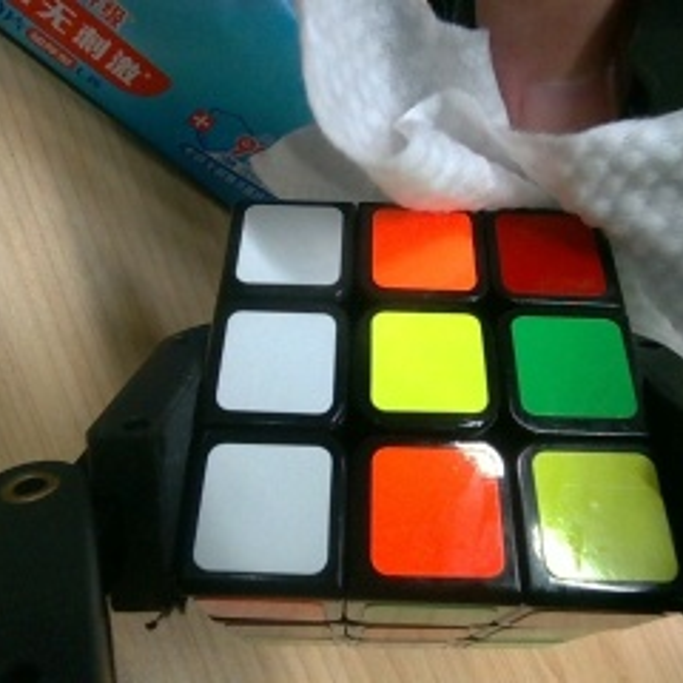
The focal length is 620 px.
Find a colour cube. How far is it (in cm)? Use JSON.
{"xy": [425, 505], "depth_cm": 7.6}
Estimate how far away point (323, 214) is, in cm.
10.2
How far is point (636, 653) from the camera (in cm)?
33.9
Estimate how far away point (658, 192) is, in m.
0.107
